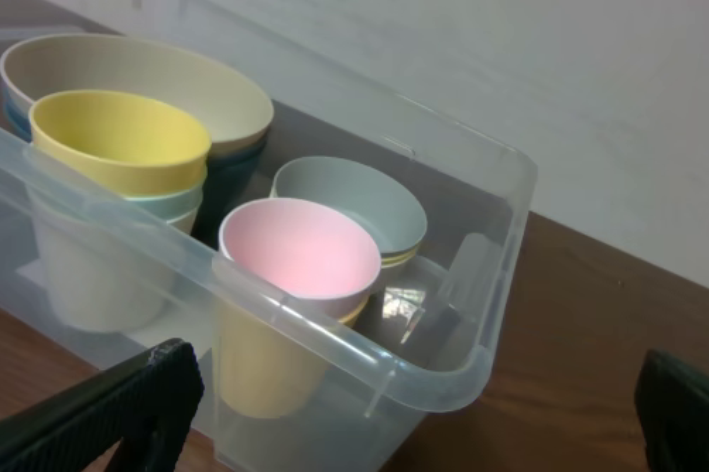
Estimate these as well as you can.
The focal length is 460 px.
Do we move right or left to line up with the pink bowl near (291, 239)?
Left
how much do we shift the wrist sideways to center the fingers on the container near (382, 365)
Left 0.8cm
